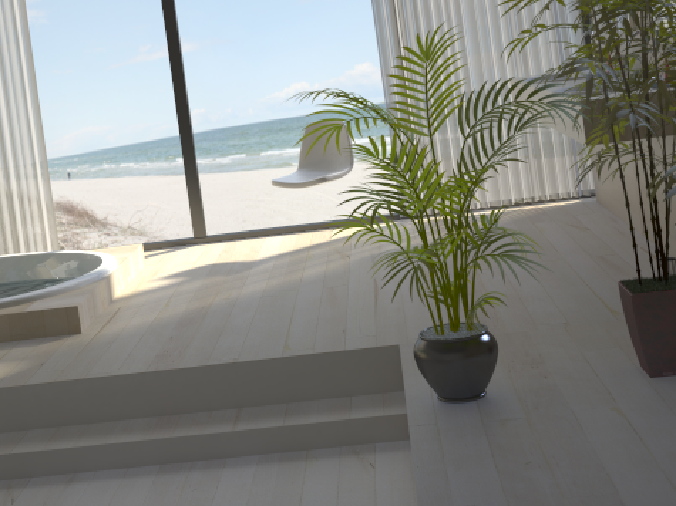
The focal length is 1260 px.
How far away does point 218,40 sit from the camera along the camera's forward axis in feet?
57.9

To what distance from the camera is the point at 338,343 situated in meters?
4.91

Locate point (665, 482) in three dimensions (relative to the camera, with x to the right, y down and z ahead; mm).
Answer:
(771, 533, 3195)

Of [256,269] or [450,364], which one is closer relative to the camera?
[450,364]

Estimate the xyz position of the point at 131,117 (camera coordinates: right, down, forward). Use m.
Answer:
(-2.91, -1.90, 17.60)

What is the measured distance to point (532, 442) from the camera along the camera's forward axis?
3.57 meters

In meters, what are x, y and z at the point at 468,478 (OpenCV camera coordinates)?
(0.33, 0.56, 3.37)

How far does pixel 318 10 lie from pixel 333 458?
13784 mm

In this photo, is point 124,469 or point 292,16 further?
point 292,16

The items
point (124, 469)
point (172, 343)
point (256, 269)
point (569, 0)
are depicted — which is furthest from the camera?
point (569, 0)

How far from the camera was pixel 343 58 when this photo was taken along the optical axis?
1773cm

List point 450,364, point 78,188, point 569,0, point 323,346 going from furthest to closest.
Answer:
1. point 78,188
2. point 569,0
3. point 323,346
4. point 450,364

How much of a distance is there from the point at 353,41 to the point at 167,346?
42.5 ft

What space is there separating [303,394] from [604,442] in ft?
5.06

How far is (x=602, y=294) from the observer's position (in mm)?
5175

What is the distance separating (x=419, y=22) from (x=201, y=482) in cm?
380

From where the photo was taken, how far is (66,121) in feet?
56.8

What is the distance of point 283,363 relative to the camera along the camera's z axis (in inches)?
189

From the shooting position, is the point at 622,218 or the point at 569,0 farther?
the point at 569,0

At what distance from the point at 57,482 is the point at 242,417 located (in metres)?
0.70

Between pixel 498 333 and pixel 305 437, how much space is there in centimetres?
81

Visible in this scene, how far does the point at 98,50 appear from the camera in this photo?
56.9 ft

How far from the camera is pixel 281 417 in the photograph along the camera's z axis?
4.66 m
